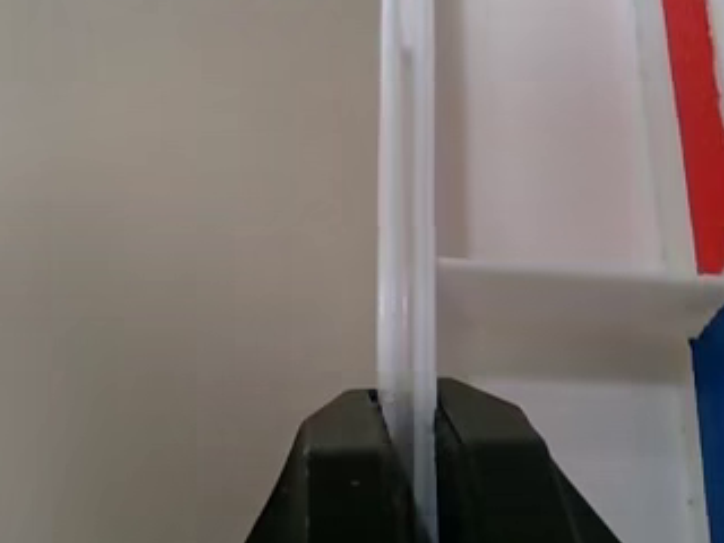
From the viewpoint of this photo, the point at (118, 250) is 152 mm away.
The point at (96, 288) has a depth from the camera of 148 mm.
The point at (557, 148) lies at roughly 138 mm from the camera.
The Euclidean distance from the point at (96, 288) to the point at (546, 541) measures 102 mm.
